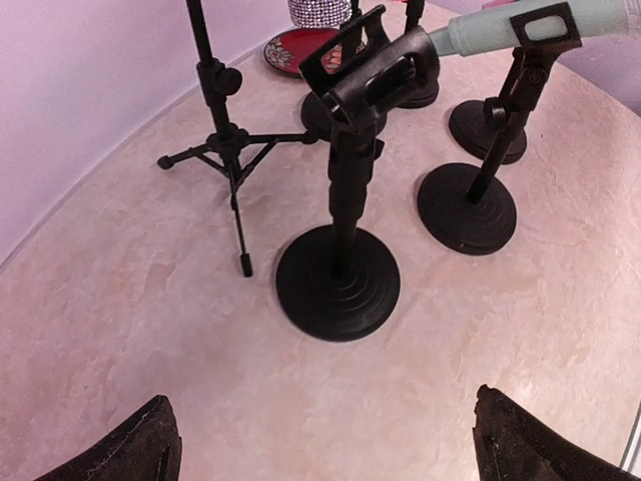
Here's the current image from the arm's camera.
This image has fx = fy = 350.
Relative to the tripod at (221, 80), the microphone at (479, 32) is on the right in the image.
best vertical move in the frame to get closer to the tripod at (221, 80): up
